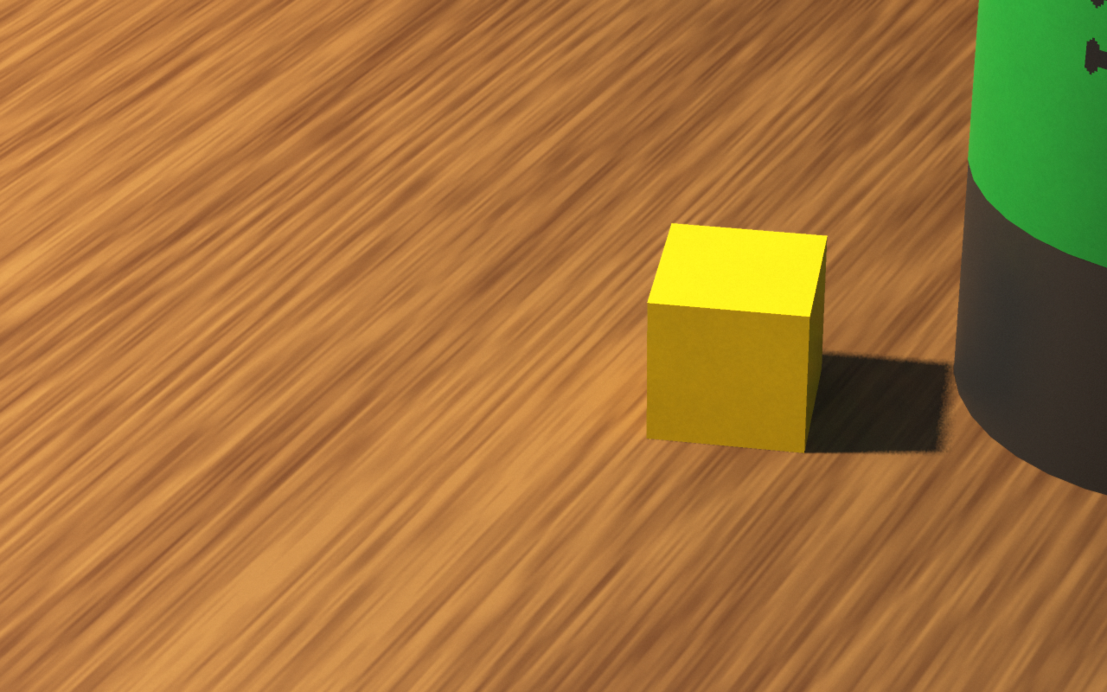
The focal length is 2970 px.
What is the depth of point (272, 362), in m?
0.498
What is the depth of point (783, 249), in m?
0.477
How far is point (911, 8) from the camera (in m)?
0.611
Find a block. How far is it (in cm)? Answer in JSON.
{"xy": [735, 337], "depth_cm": 46.4}
